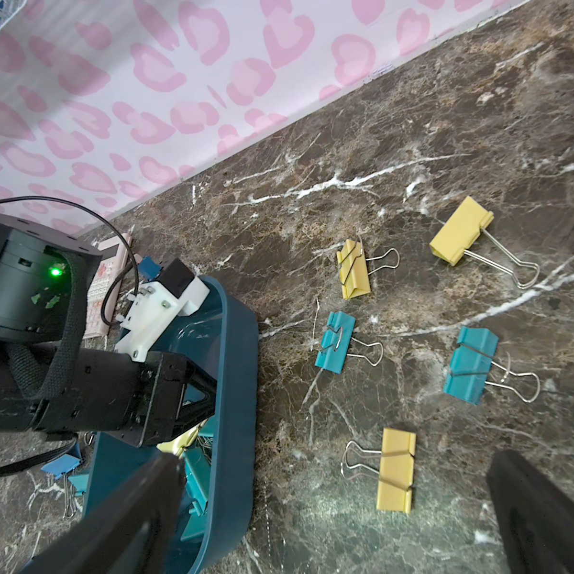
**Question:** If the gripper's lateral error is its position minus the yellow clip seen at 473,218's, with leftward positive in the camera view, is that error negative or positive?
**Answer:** Positive

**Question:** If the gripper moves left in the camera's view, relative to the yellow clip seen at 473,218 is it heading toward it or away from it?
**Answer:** Away from it

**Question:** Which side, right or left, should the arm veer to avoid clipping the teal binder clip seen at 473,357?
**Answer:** Left

